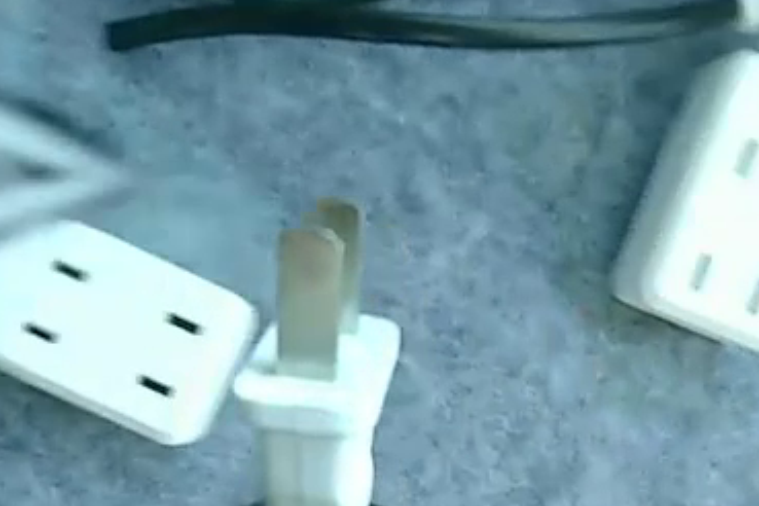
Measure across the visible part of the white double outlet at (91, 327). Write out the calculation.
True span ≈ 2.9 cm
Edges: (58, 398), (130, 245)
Apparent span = sqrt((130 - 58)^2 + (398 - 245)^2) = 169 px
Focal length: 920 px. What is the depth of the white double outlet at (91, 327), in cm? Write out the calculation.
Depth = focal length * true span / apparent span = 920 * 2.9 / 169 = 15.8 cm
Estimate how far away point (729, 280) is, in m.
0.171
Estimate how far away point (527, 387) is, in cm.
18.6
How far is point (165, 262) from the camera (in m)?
0.163
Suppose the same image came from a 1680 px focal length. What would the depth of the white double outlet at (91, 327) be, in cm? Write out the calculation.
Depth = focal length * true span / apparent span = 1680 * 2.9 / 169 = 28.8 cm
